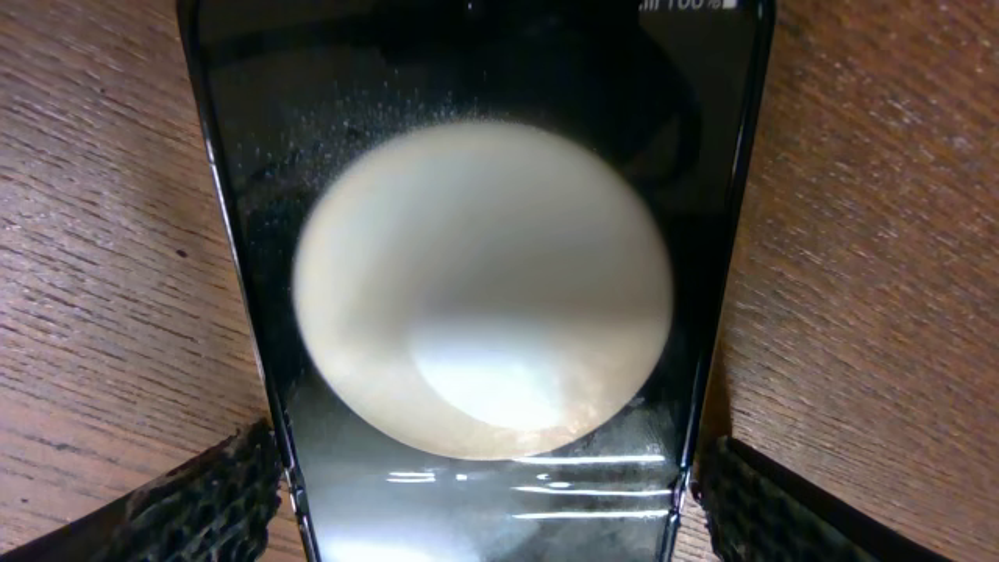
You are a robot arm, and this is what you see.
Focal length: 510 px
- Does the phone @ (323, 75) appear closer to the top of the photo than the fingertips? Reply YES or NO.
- YES
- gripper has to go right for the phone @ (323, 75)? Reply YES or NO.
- NO
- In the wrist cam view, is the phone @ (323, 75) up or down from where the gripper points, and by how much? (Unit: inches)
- 2.6 in up
